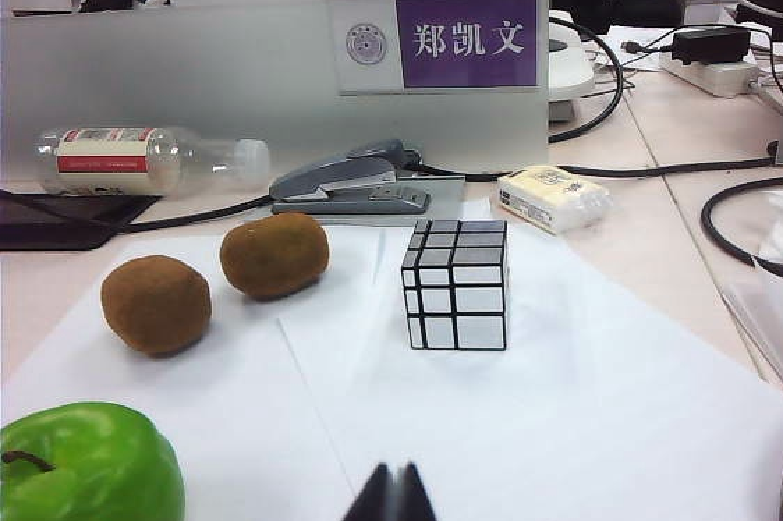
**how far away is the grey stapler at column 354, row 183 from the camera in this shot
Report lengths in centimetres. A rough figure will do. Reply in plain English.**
That's 54 cm.

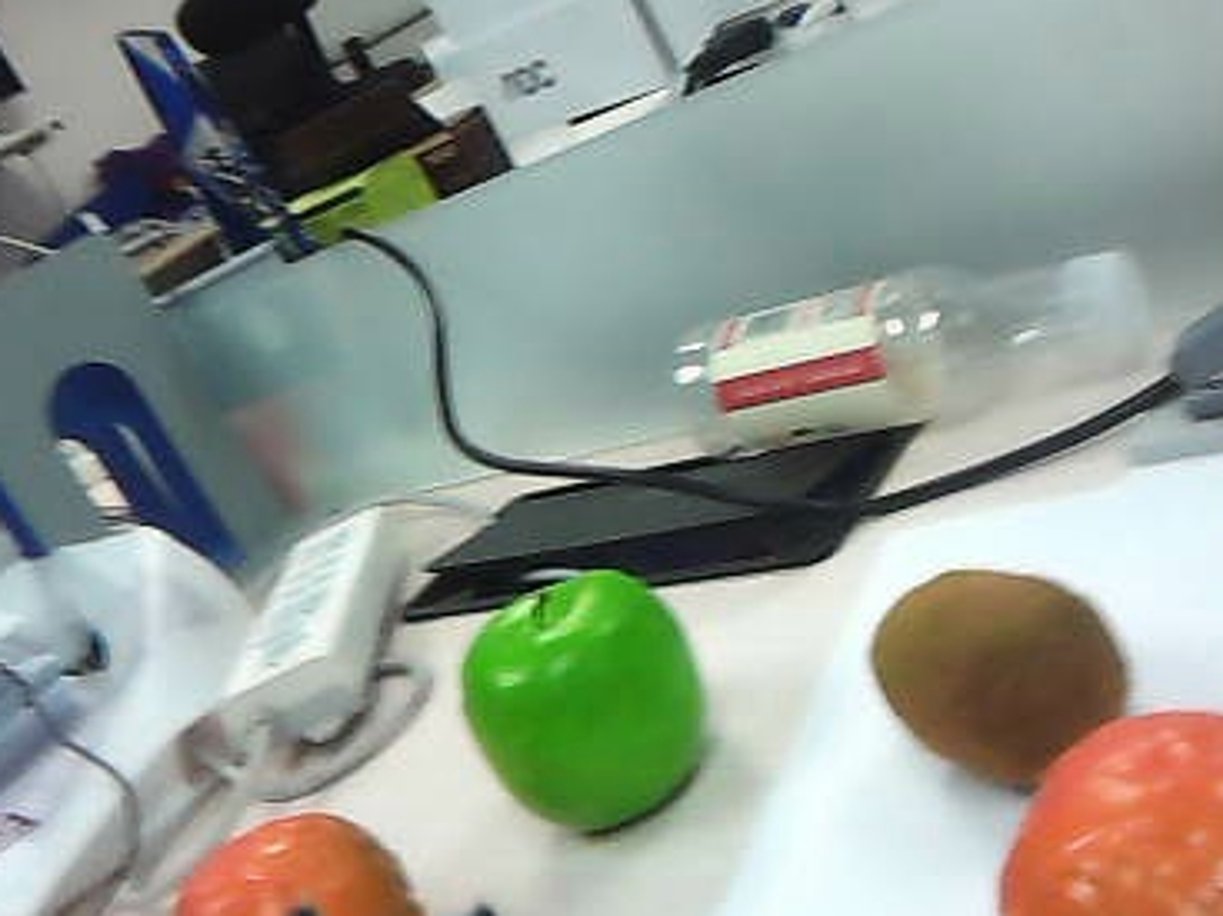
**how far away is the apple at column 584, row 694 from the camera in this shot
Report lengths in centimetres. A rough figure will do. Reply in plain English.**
That's 47 cm.

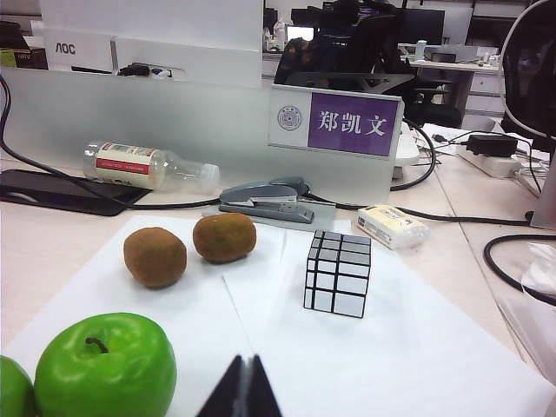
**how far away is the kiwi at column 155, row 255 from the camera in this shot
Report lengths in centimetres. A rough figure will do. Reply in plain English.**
That's 38 cm.

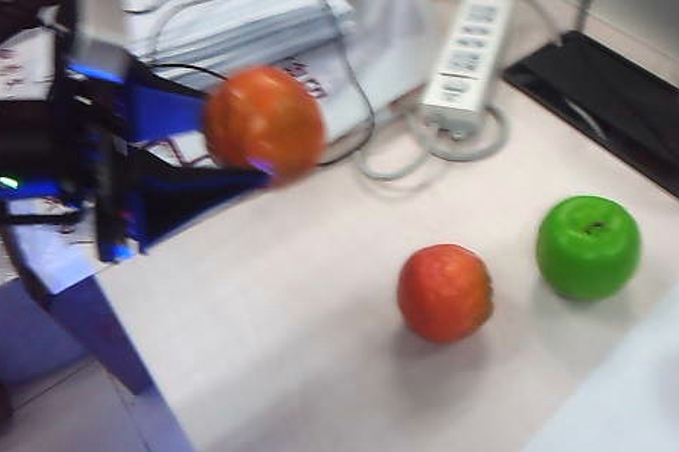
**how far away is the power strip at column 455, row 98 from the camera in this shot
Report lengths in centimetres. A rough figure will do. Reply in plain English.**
That's 64 cm.

